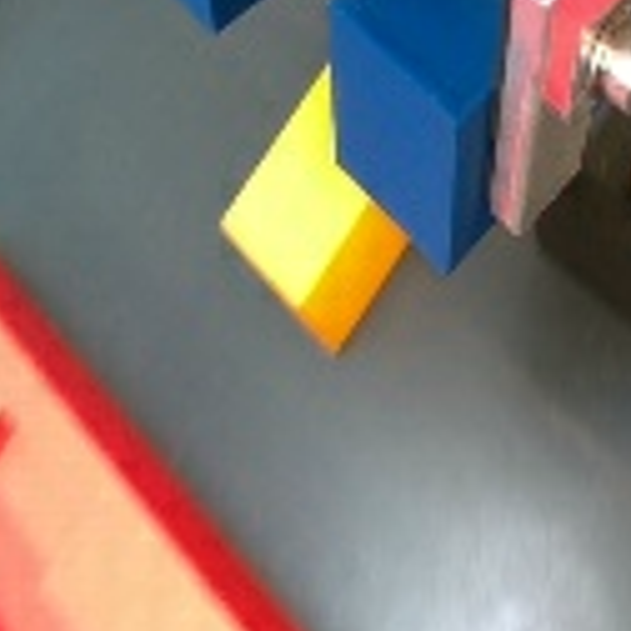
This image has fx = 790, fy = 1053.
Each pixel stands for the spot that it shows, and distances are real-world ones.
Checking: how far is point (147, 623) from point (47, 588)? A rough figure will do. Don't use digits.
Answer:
Thirty-two millimetres
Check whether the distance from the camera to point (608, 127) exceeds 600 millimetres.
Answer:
Nope
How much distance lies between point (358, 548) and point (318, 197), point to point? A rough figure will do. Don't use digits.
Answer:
Eighty-four millimetres
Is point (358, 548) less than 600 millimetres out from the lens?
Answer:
Yep
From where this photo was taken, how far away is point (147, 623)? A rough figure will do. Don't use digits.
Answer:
Two hundred eleven millimetres
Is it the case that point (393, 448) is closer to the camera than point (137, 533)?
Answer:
Nope
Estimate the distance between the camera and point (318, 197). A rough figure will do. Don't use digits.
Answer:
Two hundred forty-six millimetres
